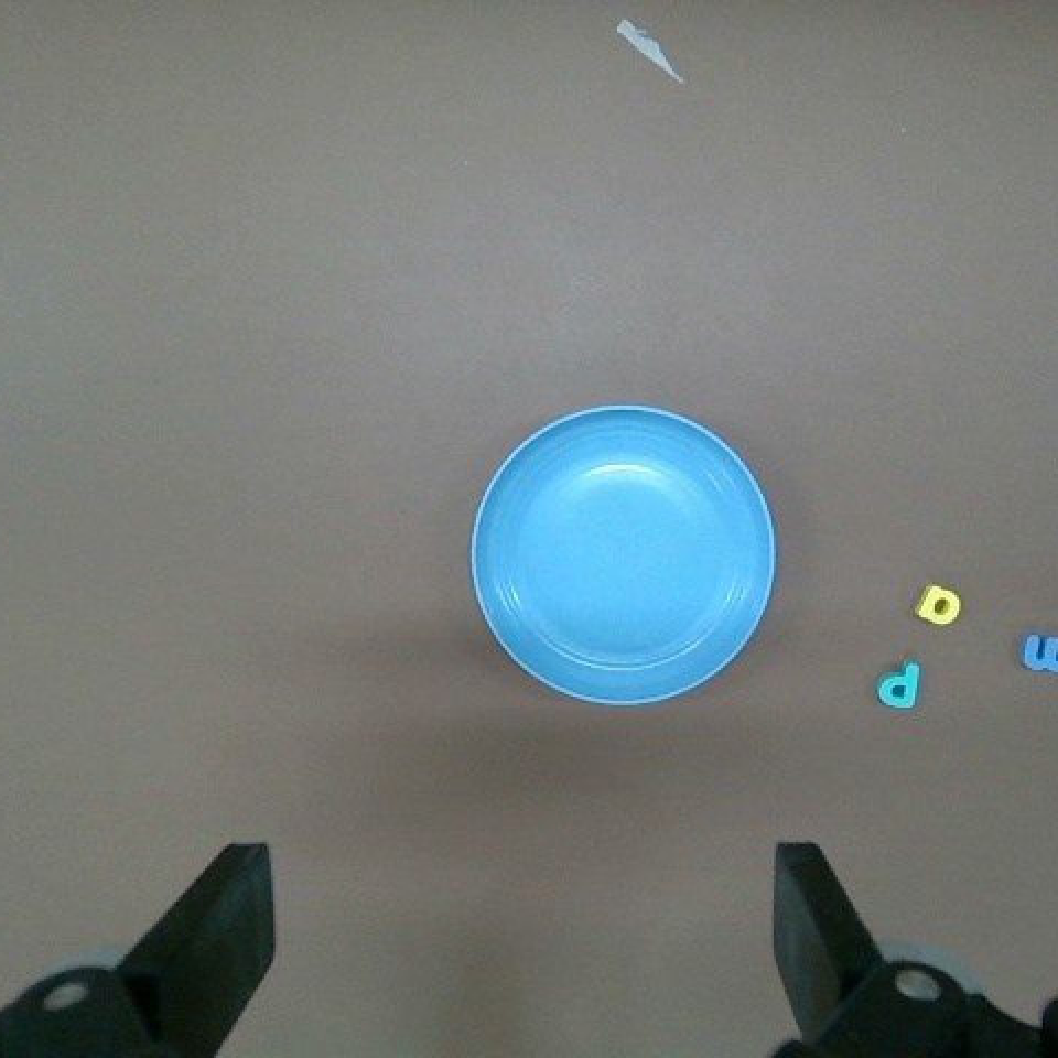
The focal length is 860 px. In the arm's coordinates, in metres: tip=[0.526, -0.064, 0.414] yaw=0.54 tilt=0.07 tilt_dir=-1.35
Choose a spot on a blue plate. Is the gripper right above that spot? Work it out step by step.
Blue plate: at (624, 530)
Spot straight below the gripper: (578, 535)
Error right in the image ≈ 0.031 m
Error up in the image ≈ 0.003 m
Image right, in the arm's axes = (cos(yaw), sin(yaw)) = (cos(0.54), sin(0.54)) = (0.858, 0.514)
Image up, in the arm's axes = (-sin(yaw), cos(yaw)) = (-0.514, 0.858)
Move = error right × image right + error up × image up = 0.031 × (0.858, 0.514) + 0.003 × (-0.514, 0.858) = (0.025, 0.019) m
New position = tip + move = (0.526, -0.064) + (0.025, 0.019) = (0.551, -0.045) m
Distance to move = √(0.025² + 0.019²) = 0.031 m
Lined up (within 0.02 m)? 0.031 ≥ 0.02, so no
